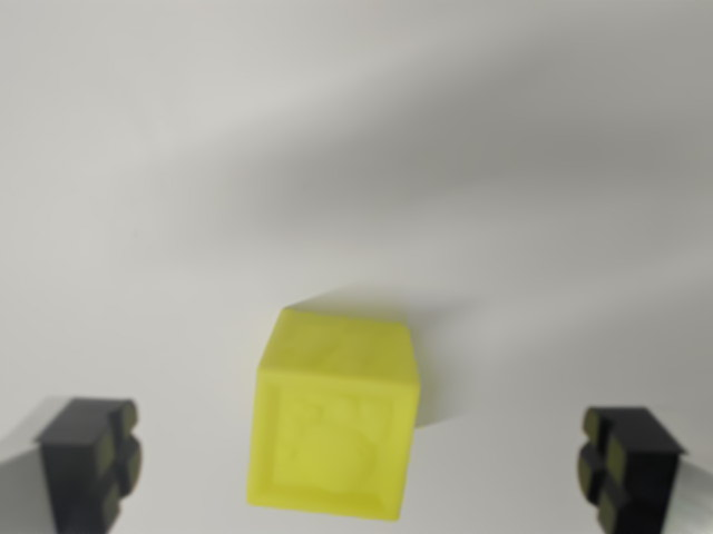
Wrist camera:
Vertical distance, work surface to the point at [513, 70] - 0.0 cm
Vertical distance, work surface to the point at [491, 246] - 0.0 cm
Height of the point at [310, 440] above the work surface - 5.2 cm
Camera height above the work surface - 22.1 cm
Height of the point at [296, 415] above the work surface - 5.3 cm
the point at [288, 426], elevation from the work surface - 5.3 cm
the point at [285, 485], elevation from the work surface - 5.4 cm
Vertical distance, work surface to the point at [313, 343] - 2.9 cm
